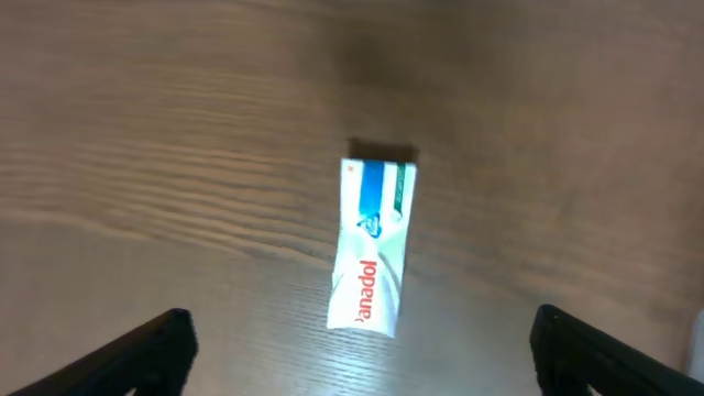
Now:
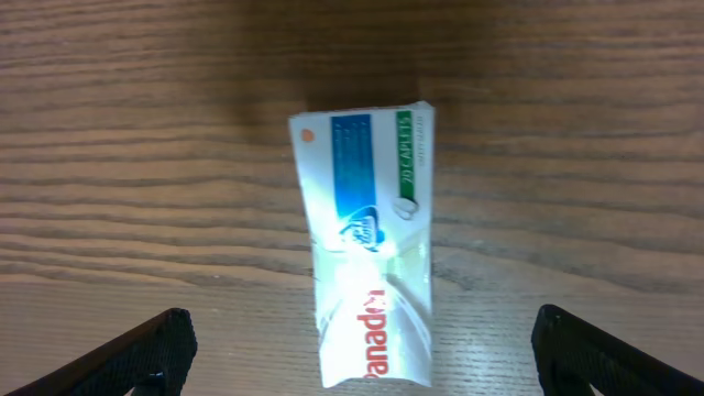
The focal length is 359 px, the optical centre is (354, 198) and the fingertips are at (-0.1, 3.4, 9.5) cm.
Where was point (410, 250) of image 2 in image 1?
[395, 241]
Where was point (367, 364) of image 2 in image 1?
[359, 310]
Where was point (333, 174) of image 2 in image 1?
[360, 191]
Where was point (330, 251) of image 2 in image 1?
[350, 234]
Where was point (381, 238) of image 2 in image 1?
[379, 230]
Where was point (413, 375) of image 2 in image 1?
[384, 323]
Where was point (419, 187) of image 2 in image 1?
[404, 206]
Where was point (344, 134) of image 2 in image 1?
[369, 171]
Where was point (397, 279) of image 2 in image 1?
[385, 257]
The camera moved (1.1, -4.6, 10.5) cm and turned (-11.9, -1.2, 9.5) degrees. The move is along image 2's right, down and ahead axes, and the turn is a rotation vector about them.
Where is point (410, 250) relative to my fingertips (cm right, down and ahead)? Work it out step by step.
In image 1: (395, 241)
Lens distortion: small
With the camera's turn undone = (395, 241) rotated by (11.9, 1.2, -9.5) degrees = (403, 158)
Disparity in y = 158 − 250 = -92 px
Pixels from centre = 158 − 198 = -40 px
Depth = (focal length × move down − pixels from centre × move ahead) / disparity = (359 × (-4.6) − (-40) × 10.5) / (-92) = (-1651.4 − (-420)) / (-92) = -1231.4 / (-92) = 13.4 cm
Right of the camera = (x − centre x) × depth / focal length = (410 − 354) × 13.4 / 359 = 2.1 cm
Down from the camera = (y − centre y) × depth / focal length = (250 − 198) × 13.4 / 359 = 1.9 cm
From the fingertips = (right, down, depth) − fingertips = (2.1, 1.9, 13.4) − (-0.1, 3.4, 9.5) = (2.2, -1.5, 3.9) cm
Is that point where the fingertips would close? no
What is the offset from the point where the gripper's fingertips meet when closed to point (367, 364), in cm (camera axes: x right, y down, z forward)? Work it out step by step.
In image 1: (359, 310)
Lens distortion: small
With the camera's turn undone = (359, 310) rotated by (11.9, 1.2, -9.5) degrees = (378, 230)
Disparity in y = 230 − 364 = -134 px
Pixels from centre = 230 − 198 = 32 px
Depth = (focal length × move down − pixels from centre × move ahead) / disparity = (359 × (-4.6) − 32 × 10.5) / (-134) = (-1651.4 − 336) / (-134) = -1987.4 / (-134) = 14.8 cm
Right of the camera = (x − centre x) × depth / focal length = (367 − 354) × 14.8 / 359 = 0.5 cm
Down from the camera = (y − centre y) × depth / focal length = (364 − 198) × 14.8 / 359 = 6.8 cm
From the fingertips = (right, down, depth) − fingertips = (0.5, 6.8, 14.8) − (-0.1, 3.4, 9.5) = (0.6, 3.4, 5.3) cm
Is that point where the fingertips would close? no
